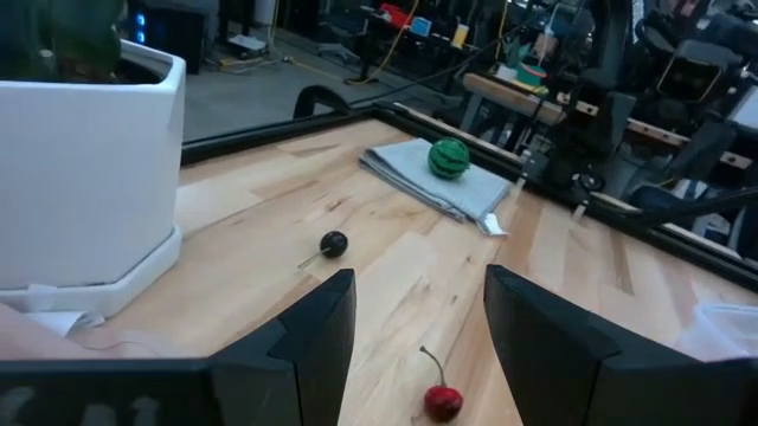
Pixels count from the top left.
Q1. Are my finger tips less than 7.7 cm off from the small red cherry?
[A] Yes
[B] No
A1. B

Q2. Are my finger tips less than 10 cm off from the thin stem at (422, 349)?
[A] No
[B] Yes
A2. A

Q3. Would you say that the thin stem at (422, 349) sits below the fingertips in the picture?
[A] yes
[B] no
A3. A

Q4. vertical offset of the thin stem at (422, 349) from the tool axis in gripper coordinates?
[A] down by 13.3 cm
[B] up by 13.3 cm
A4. A

